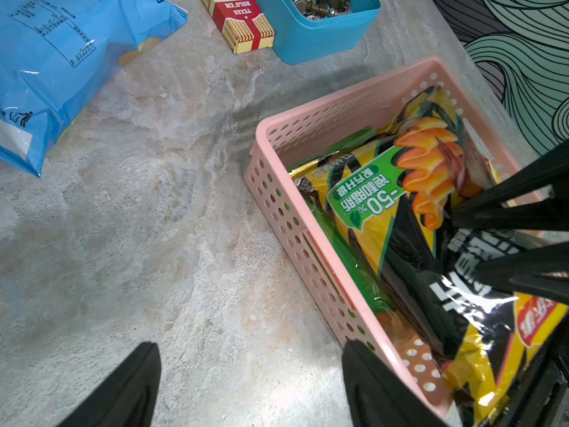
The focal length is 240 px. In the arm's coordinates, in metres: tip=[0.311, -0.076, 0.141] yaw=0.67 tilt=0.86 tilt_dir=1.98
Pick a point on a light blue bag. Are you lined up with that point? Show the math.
Light blue bag: at (14, 63)
Where the gripper would land if lowered vertically: (208, 329)
Gap right in the image ≈ -0.151 m
Gap up in the image ≈ 0.163 m
Image right, in the arm's axes = (cos(yaw), sin(yaw)) = (cos(0.67), sin(0.67)) = (0.784, 0.621)
Image up, in the arm's axes = (-sin(yaw), cos(yaw)) = (-0.621, 0.784)
Move = gap right × image right + gap up × image up = -0.151 × (0.784, 0.621) + 0.163 × (-0.621, 0.784) = (-0.220, 0.034) m
Target = tip + move = (0.311, -0.076) + (-0.220, 0.034) = (0.091, -0.042) m
Distance to move = √((-0.220)² + 0.034²) = 0.223 m
Lined up (within 0.02 m)? 0.223 ≥ 0.02, so no
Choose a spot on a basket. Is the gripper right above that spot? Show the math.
Basket: at (296, 134)
Where the gripper would land if lowered vertically: (208, 329)
Gap right in the image ≈ 0.078 m
Gap up in the image ≈ 0.183 m
Image right, in the arm's axes = (cos(yaw), sin(yaw)) = (cos(0.67), sin(0.67)) = (0.784, 0.621)
Image up, in the arm's axes = (-sin(yaw), cos(yaw)) = (-0.621, 0.784)
Move = gap right × image right + gap up × image up = 0.078 × (0.784, 0.621) + 0.183 × (-0.621, 0.784) = (-0.052, 0.192) m
Target = tip + move = (0.311, -0.076) + (-0.052, 0.192) = (0.259, 0.116) m
Distance to move = √((-0.052)² + 0.192²) = 0.199 m
Lined up (within 0.02 m)? 0.199 ≥ 0.02, so no
